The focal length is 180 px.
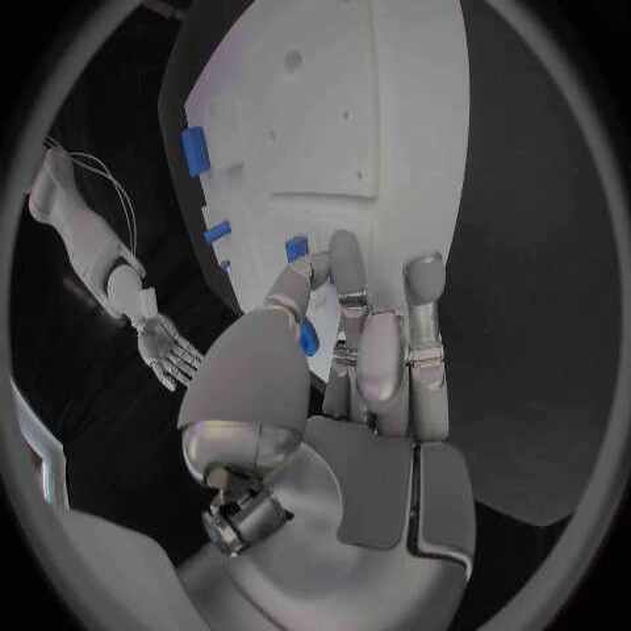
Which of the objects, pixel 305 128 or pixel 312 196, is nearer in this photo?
pixel 305 128

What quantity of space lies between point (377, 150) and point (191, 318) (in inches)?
53.41

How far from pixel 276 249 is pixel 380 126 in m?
0.141

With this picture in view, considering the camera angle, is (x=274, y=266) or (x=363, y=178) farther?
(x=274, y=266)

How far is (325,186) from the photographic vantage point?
10.8 centimetres

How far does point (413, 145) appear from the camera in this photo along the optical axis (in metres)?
0.069

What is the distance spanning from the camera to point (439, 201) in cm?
7.5

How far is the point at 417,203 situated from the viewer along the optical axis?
8.4 cm

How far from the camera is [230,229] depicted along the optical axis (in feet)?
0.725

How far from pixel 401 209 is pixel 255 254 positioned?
188 mm

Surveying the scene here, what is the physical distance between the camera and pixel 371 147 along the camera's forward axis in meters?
0.078

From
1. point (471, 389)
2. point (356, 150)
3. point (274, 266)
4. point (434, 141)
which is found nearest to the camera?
point (434, 141)

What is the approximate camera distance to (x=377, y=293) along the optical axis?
135 millimetres

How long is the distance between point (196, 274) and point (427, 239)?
135.2 cm

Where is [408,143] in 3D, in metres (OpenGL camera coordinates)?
(0.049, 0.074, -0.070)

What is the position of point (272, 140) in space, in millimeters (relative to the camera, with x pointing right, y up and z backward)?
(-36, 115, -115)

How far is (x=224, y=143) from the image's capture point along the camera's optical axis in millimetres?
152

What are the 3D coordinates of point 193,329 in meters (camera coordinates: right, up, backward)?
(-0.817, -0.074, -1.014)

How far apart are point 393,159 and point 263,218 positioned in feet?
0.463

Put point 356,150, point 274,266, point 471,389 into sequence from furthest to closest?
1. point 274,266
2. point 471,389
3. point 356,150

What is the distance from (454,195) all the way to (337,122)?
2.92 inches

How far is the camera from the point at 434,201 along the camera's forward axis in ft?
0.254

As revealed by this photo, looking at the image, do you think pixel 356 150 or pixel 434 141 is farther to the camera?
pixel 356 150
